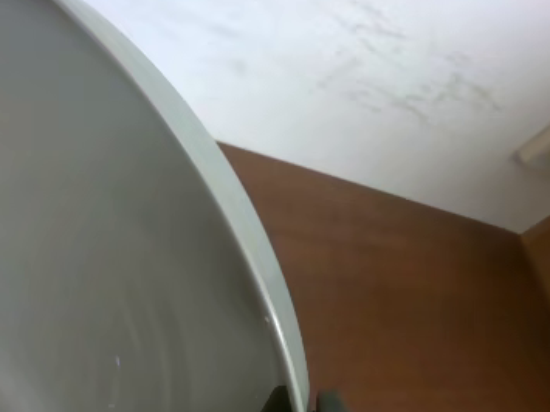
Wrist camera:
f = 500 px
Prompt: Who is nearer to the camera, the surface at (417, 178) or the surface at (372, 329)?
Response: surface at (372, 329)

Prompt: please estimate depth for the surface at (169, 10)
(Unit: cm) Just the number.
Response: 42.3

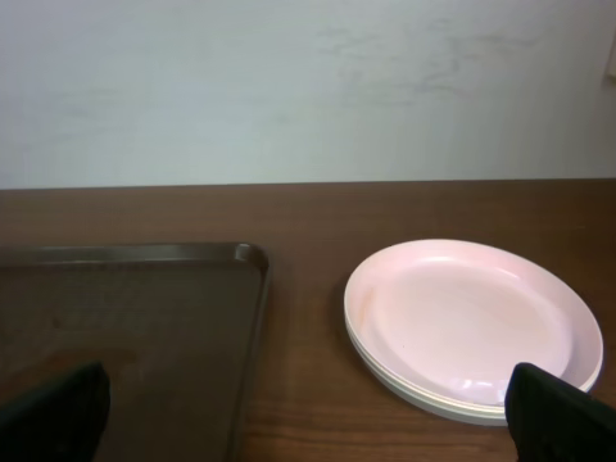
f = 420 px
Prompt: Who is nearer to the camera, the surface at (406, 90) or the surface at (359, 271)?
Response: surface at (359, 271)

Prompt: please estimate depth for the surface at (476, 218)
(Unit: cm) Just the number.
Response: 50.8

